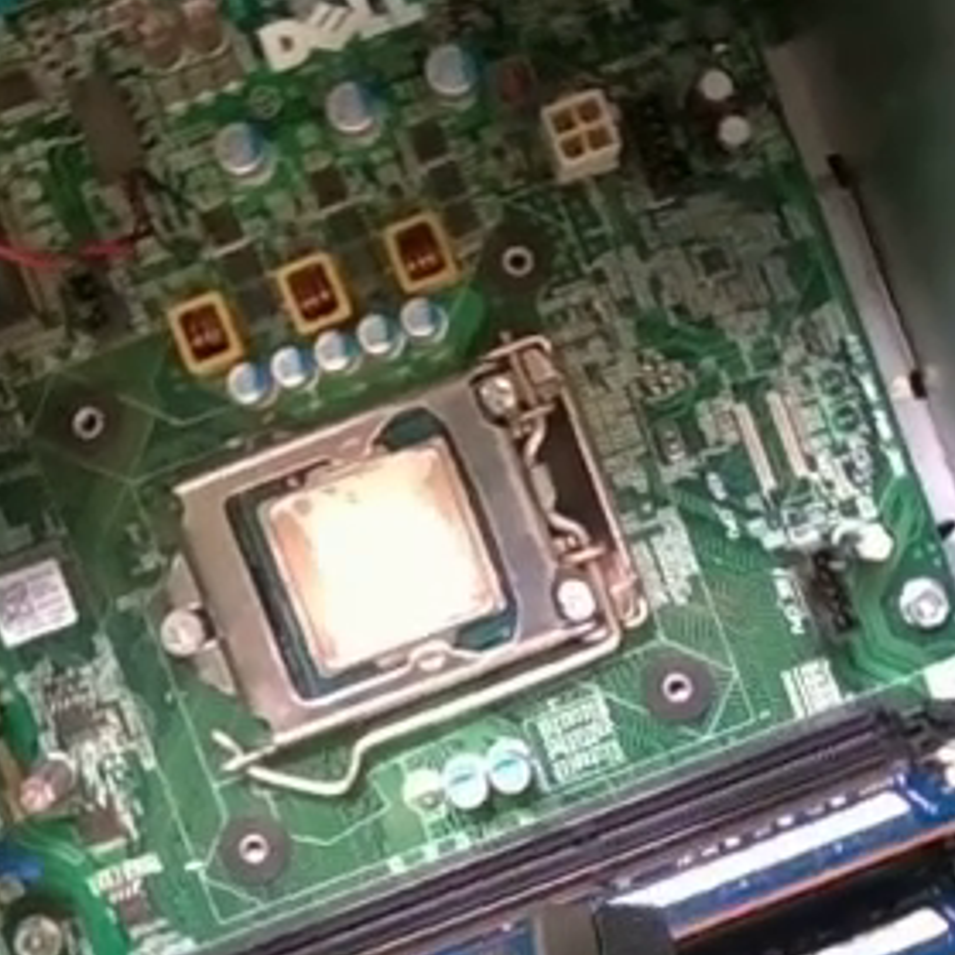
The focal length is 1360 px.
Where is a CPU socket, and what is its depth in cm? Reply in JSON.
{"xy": [402, 563], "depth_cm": 21.8}
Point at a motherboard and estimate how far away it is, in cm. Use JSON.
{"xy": [244, 542], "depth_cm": 21.9}
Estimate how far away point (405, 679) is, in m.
0.219
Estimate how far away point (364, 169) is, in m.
0.220
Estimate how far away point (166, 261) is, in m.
0.220
